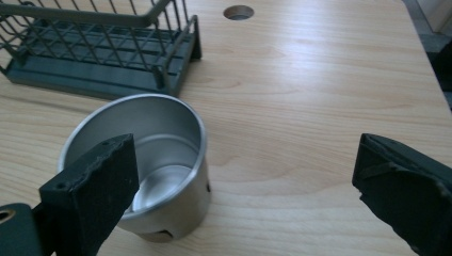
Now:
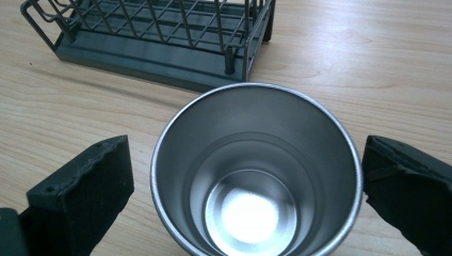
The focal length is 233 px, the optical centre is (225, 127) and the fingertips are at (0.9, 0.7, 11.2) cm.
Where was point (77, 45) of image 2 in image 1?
[27, 68]
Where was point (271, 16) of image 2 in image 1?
[197, 38]
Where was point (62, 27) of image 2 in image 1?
[11, 53]
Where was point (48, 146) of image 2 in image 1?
out of view
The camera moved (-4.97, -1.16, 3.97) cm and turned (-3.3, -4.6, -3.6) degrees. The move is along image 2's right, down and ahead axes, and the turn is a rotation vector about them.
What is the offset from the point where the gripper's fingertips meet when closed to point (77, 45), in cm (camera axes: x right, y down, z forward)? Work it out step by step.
Same point in image 1: (27, 68)
Lens distortion: small
Corrected for the turn = (27, 68) rotated by (3.3, 4.6, 3.6) degrees = (58, 46)
Parallax in x = 58 - 77 = -19 px
Pixels from centre = 58 - 225 = -167 px
Depth = (focal length * move right - pixels from centre * move ahead) / parallax = (233 * (-4.97) - (-167) * 3.97) / (-19) = (-1158.01 - (-662.99)) / (-19) = -495.02 / (-19) = 26.1 cm
Right of the camera ≈ -16.8 cm
Down from the camera ≈ -9.4 cm
From the fingertips = (right, down, depth) - fingertips = (-16.8, -9.4, 26.1) - (0.9, 0.7, 11.2) = (-17.7, -10.1, 14.9) cm
Between the fingers? no
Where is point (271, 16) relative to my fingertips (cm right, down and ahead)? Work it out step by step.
Same point in image 1: (197, 38)
Lens distortion: small
Corrected for the turn = (197, 38) rotated by (3.3, 4.6, 3.6) degrees = (222, 22)
Parallax in x = 222 - 271 = -49 px
Pixels from centre = 222 - 225 = -3 px
Depth = (focal length * move right - pixels from centre * move ahead) / parallax = (233 * (-4.97) - (-3) * 3.97) / (-49) = (-1158.01 - (-11.91)) / (-49) = -1146.1 / (-49) = 23.4 cm
Right of the camera = (x - centre x) * depth / focal length = (271 - 225) * 23.4 / 233 = 4.6 cm
Down from the camera = (y - centre y) * depth / focal length = (16 - 127) * 23.4 / 233 = -11.1 cm
From the fingertips = (right, down, depth) - fingertips = (4.6, -11.1, 23.4) - (0.9, 0.7, 11.2) = (3.7, -11.8, 12.2) cm
Between the fingers? no
